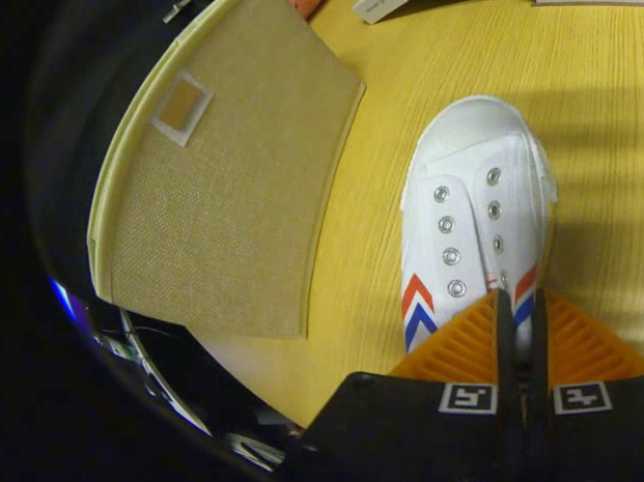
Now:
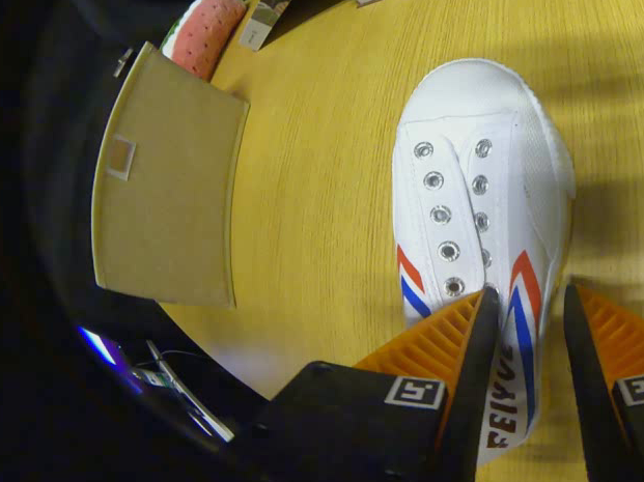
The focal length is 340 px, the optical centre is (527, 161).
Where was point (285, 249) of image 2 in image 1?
hidden
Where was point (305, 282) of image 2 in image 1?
hidden
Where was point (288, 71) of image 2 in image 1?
[431, 55]
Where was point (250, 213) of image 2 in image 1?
[357, 215]
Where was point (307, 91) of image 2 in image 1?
[470, 83]
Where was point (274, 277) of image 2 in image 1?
[393, 304]
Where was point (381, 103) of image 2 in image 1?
[599, 117]
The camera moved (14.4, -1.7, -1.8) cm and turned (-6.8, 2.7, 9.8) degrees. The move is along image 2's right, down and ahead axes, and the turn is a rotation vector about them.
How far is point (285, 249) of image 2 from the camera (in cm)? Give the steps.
In image 1: hidden, so can't triangulate
Estimated depth ~ 22.9 cm
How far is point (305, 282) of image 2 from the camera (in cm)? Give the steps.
In image 1: hidden, so can't triangulate
Estimated depth ~ 21.3 cm
